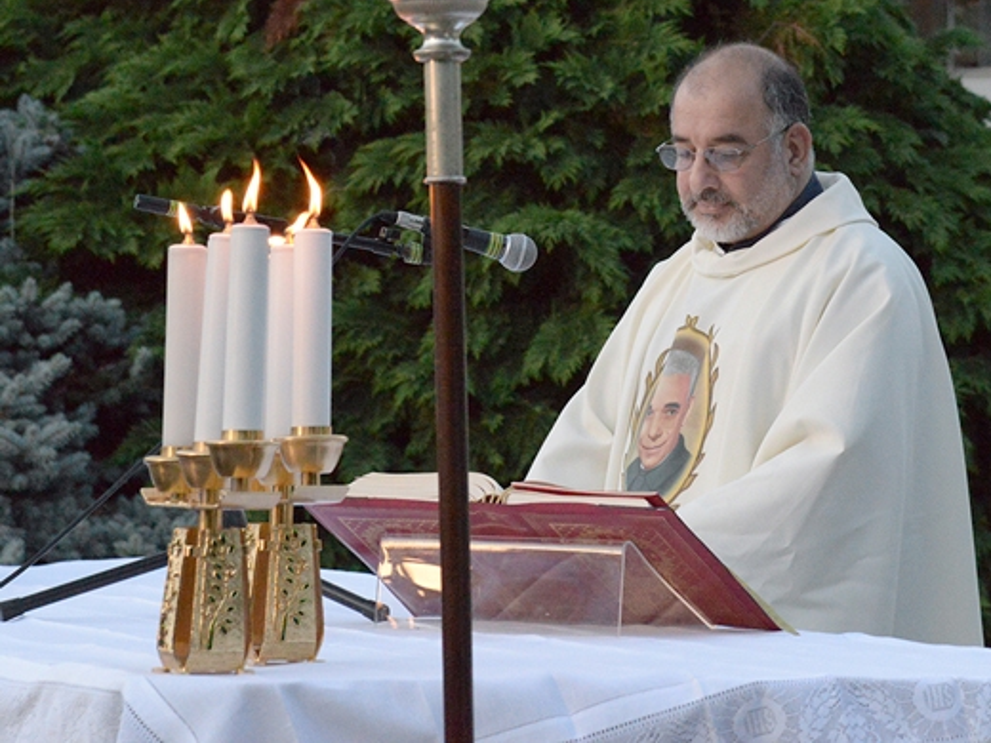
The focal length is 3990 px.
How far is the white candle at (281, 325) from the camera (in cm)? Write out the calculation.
Edges: (283, 237), (277, 439)
Real size ≈ 22.4 cm
Size in the image = √((283 - 277)² + (439 - 237)²) = 202 px
Distance = focal length · real size / size in the image = 3990 · 22.4 / 202 = 442.5 cm
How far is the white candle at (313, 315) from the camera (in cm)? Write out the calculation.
Edges: (312, 227), (311, 427)
Real size ≈ 22.1 cm
Size in the image = √((312 - 311)² + (427 - 227)²) = 200 px
Distance = focal length · real size / size in the image = 3990 · 22.1 / 200 = 440.9 cm
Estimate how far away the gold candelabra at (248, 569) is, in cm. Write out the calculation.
Edges: (242, 427), (242, 670)
Real size ≈ 26.6 cm
Size in the image = 670 - 427 = 243 px
Distance = focal length · real size / size in the image = 3990 · 26.6 / 243 = 436.8 cm
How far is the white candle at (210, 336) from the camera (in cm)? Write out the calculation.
Edges: (218, 232), (207, 443)
Real size ≈ 22.8 cm
Size in the image = √((218 - 207)² + (443 - 232)²) = 211 px
Distance = focal length · real size / size in the image = 3990 · 22.8 / 211 = 431.1 cm
